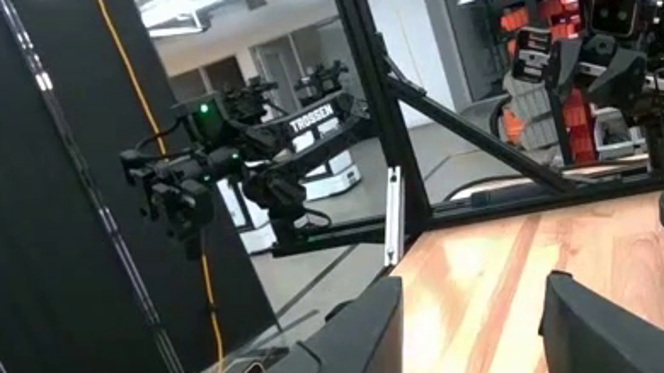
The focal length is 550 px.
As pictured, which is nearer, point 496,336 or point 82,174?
point 496,336

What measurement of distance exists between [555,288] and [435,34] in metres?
5.177

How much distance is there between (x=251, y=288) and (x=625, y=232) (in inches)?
84.44

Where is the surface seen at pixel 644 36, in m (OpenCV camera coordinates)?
(0.321, -0.156, 0.529)

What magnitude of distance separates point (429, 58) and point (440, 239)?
4.503 metres

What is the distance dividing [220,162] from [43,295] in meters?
1.381

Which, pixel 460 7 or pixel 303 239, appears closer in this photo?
pixel 303 239

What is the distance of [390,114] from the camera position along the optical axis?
2.543 feet

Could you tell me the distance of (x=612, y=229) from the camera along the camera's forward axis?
591mm

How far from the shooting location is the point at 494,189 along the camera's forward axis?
2.613ft

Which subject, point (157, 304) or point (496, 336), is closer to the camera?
point (496, 336)

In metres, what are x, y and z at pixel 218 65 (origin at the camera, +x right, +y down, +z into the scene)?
(-0.983, -1.074, 5.152)

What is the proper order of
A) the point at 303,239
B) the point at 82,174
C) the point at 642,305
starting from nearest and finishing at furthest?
the point at 642,305
the point at 303,239
the point at 82,174

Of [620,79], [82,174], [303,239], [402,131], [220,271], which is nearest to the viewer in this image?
[620,79]

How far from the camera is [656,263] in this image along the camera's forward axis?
481 mm

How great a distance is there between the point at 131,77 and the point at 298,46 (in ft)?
9.181

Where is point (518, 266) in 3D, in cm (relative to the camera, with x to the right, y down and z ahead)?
(20.7, 8.9, 58.8)

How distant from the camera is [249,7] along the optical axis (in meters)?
4.992

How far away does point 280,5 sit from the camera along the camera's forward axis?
4.940 meters

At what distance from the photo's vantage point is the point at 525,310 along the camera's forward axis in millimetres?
492

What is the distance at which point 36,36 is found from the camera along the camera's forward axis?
2134 millimetres

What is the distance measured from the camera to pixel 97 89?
224.3 centimetres

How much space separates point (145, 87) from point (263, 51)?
2.803 m
